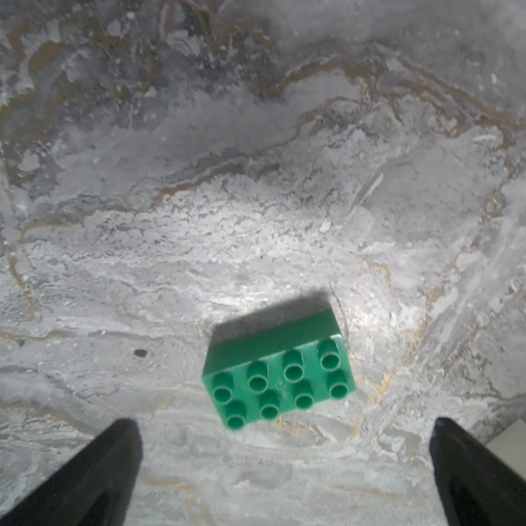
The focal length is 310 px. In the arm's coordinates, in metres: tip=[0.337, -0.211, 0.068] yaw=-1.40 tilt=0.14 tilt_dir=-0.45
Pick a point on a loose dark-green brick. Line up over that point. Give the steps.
Loose dark-green brick: pixel (279, 374)
Spot straight below the gripper: (278, 352)
Gap right in the picture ≈ 0.000 m
Gap up in the picture ≈ -0.011 m
Picture right, in the arm's axes = (cos(yaw), sin(yaw)) = (cos(-1.40), sin(-1.40)) = (0.170, -0.985)
Picture up, in the arm's axes = (-sin(yaw), cos(yaw)) = (0.985, 0.170)
Move = gap right × picture right + gap up × picture up = 0.000 × (0.170, -0.985) + (-0.011) × (0.985, 0.170) = (-0.011, -0.002) m
Target = tip + move = (0.337, -0.211) + (-0.011, -0.002) = (0.326, -0.213) m
Distance to move = √((-0.011)² + (-0.002)²) = 0.011 m
Lined up already (within 0.02 m)? 0.011 < 0.02, so yes
